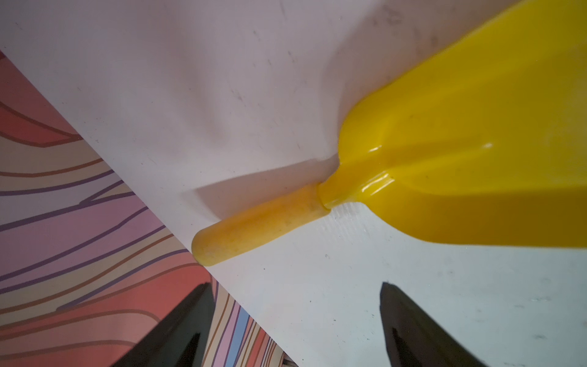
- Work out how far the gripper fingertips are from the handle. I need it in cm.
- 4.1 cm
